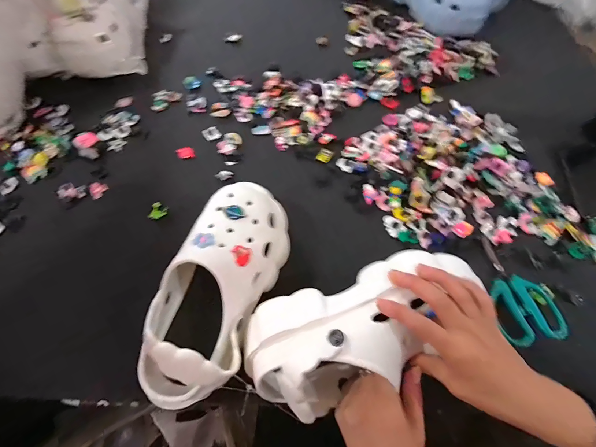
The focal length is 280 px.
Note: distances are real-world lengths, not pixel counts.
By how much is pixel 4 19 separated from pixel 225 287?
0.560 m

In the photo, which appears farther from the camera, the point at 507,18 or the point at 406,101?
the point at 507,18

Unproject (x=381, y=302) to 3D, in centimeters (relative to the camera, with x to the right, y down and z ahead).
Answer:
(8.0, 7.5, 26.3)

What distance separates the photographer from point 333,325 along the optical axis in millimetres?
262

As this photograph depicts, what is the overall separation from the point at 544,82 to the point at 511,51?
0.118m

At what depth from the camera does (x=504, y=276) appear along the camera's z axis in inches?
15.50

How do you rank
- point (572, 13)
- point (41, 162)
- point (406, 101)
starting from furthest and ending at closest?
point (572, 13), point (406, 101), point (41, 162)

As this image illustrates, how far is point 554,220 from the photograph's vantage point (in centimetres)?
43.2

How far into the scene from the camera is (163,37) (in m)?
0.592

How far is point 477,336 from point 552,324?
0.213 meters

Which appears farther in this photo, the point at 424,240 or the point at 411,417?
the point at 424,240

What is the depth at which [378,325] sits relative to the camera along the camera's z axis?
0.851 ft

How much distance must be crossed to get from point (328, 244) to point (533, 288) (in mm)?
288

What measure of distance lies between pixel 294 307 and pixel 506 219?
38.1cm

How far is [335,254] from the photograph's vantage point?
40.2 centimetres

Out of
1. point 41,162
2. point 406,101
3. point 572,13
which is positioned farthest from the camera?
point 572,13

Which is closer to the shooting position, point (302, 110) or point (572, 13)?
point (302, 110)

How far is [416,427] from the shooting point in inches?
10.08

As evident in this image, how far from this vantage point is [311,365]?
9.31 inches

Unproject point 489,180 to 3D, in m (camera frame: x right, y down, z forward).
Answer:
(0.321, -0.071, 0.460)

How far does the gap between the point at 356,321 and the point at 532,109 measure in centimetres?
82.8

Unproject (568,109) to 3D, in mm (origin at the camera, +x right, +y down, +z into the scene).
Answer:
(651, -275, 662)

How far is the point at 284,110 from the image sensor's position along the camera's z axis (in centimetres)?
52.0
